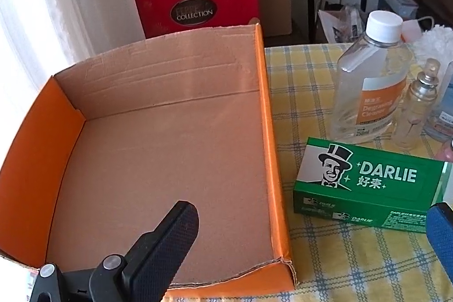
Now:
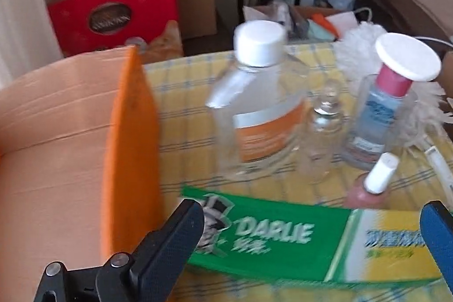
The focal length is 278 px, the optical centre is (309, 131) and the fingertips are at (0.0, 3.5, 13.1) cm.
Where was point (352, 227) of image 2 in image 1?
[446, 174]
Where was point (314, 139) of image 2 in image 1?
[414, 107]
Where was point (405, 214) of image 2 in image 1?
out of view
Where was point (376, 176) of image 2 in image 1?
out of view
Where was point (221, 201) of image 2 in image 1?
[345, 148]
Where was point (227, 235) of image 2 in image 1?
[349, 174]
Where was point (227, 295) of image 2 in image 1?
[336, 236]
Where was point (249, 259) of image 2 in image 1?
[369, 193]
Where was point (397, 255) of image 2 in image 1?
out of view
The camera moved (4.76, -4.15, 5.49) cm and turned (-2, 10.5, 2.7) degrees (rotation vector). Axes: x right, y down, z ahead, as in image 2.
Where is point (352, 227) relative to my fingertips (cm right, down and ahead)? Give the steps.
Match in image 1: (446, 174)
Lens distortion: significant, but it mostly cancels in the depth
With the camera's turn undone = (446, 174) rotated by (2, -10.5, -2.7) degrees = (388, 157)
Parallax in y = 157 - 227 = -70 px
Pixels from centre = 157 - 131 = 26 px
Depth = (focal length * move down - pixels from centre * move ahead) / parallax = (278 * (-4.15) - 26 * 5.49) / (-70) = (-1153.7 - 142.74) / (-70) = -1296.44 / (-70) = 18.5 cm
Right of the camera ~ 3.0 cm
Down from the camera ~ 6.7 cm
Offset = (right, down, depth) - fingertips = (3.0, 6.7, 18.5) - (0.0, 3.5, 13.1) = (3.0, 3.2, 5.4) cm
If I closed now, would that point be between the fingertips? no
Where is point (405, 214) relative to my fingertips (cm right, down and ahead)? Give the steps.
Match in image 1: out of view, so can't triangulate
Depth ~ 18.7 cm
Right of the camera ~ 7.0 cm
Down from the camera ~ 6.0 cm
Offset = (right, down, depth) - fingertips = (7.0, 6.0, 18.7) - (0.0, 3.5, 13.1) = (7.0, 2.5, 5.6) cm
If I closed now, would that point be between the fingertips? no
